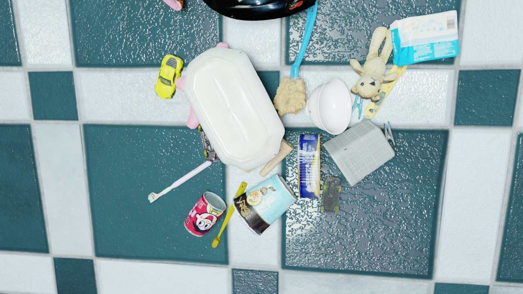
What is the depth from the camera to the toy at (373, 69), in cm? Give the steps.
Edges: (391, 40), (350, 91)
Real size across the line of sight ≈ 13.6 cm
Apparent size = √((391 − 350)² + (91 − 40)²) = 65 px
Focal length ≈ 370 px
Distance = focal length × real size / apparent size = 370 × 13.6 / 65 = 77.4 cm
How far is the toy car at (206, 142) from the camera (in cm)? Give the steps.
Edges: (198, 126), (217, 162)
Real size across the line of sight ≈ 9.4 cm
Apparent size = √((217 − 198)² + (162 − 126)²) = 41 px
Distance = focal length × real size / apparent size = 370 × 9.4 / 41 = 84.8 cm
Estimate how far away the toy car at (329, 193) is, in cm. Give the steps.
Edges: (333, 177), (329, 214)
Real size across the line of sight ≈ 8.8 cm
Apparent size = √((333 − 329)² + (214 − 177)²) = 37 px
Distance = focal length × real size / apparent size = 370 × 8.8 / 37 = 88.0 cm
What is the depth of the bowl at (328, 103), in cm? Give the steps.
Edges: (333, 78), (334, 135)
Real size across the line of sight ≈ 12.2 cm
Apparent size = √((334 − 333)² + (135 − 78)²) = 57 px
Distance = focal length × real size / apparent size = 370 × 12.2 / 57 = 79.2 cm
